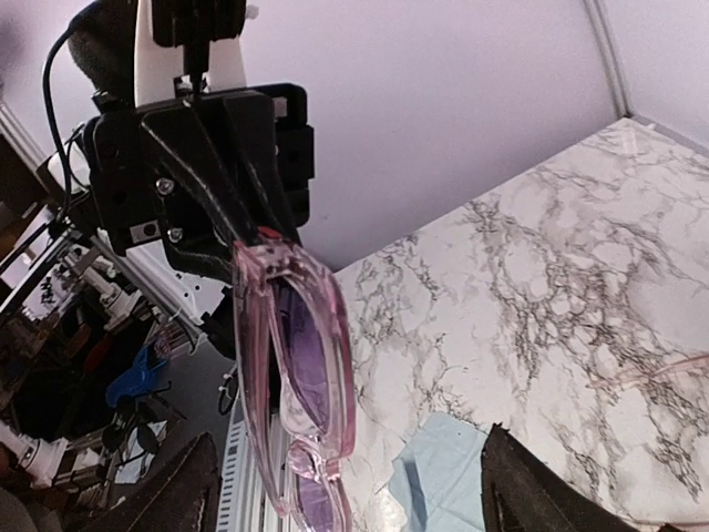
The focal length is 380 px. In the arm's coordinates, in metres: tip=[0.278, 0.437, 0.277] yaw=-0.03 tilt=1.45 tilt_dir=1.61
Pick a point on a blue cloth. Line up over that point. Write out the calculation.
Blue cloth: at (434, 482)
Where the gripper would land: (349, 457)
Gap right in the image: about -0.052 m (as if seen from straight overhead; perspective puts the point's pixel right of the landing spot)
Gap up in the image: about 0.098 m (as if seen from straight overhead; perspective puts the point's pixel below the landing spot)
Image right, in the arm's axes = (cos(yaw), sin(yaw)) = (cos(-0.03), sin(-0.03)) = (1.000, -0.030)
Image up, in the arm's axes = (-sin(yaw), cos(yaw)) = (0.030, 1.000)
Move = gap right * image right + gap up * image up = -0.052 * (1.000, -0.030) + 0.098 * (0.030, 1.000) = (-0.049, 0.100) m
Goal = tip + move = (0.278, 0.437) + (-0.049, 0.100) = (0.229, 0.537) m
Distance to move = sqrt((-0.049)^2 + 0.100^2) = 0.111 m
Lined up before the move (within 0.02 m)? 0.111 >= 0.02, so no
